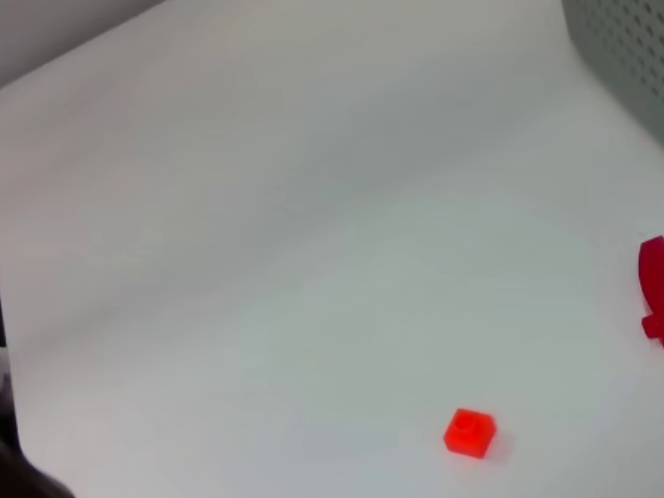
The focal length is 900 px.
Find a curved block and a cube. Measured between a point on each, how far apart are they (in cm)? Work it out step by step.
Curved block: at (657, 293), depth ~ 36.7 cm
Cube: at (470, 431), depth ~ 35.8 cm
Gap in the image plane ~ 9.5 cm
Depth gap = 36.7 - 35.8 = 0.9 cm
Straight-line distance = sqrt(gap in the image plane**2 + depth gap**2) = sqrt(9.5**2 + 0.9**2) = 9.5 cm
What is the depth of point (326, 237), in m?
0.478
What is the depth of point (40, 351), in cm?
49.7
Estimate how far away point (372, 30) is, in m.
0.588
